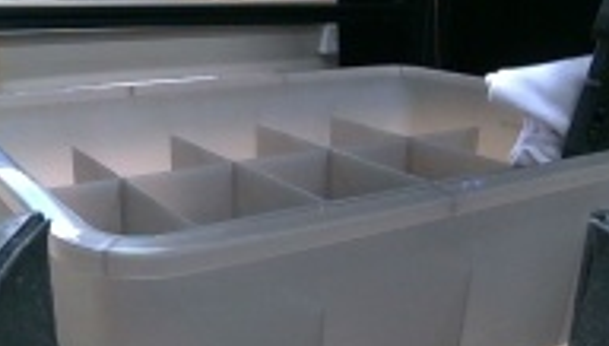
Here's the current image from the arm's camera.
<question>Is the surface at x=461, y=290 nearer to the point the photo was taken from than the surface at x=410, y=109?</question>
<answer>Yes.</answer>
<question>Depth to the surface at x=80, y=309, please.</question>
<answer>17.6 cm.</answer>
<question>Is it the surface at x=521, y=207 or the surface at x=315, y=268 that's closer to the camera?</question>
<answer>The surface at x=315, y=268.</answer>
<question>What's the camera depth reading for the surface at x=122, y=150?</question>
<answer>37.5 cm.</answer>
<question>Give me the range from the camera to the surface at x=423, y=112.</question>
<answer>47.0 cm.</answer>
